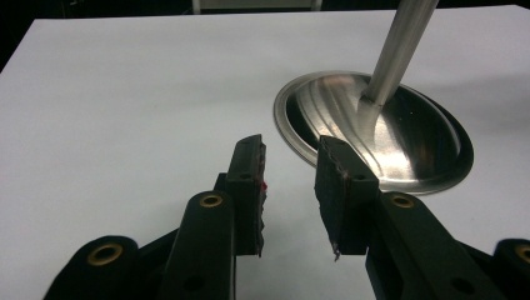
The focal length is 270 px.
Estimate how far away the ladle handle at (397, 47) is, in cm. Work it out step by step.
Actual span ≈ 1.8 cm
Edges: (385, 41), (411, 54)
Span in pixels = √((411 - 385)² + (54 - 41)²) = 29 px
Distance = focal length · actual span / span in pixels = 270 · 1.8 / 29 = 16.8 cm
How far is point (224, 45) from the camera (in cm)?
28.9
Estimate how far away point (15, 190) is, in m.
0.14
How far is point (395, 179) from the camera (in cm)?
16.2
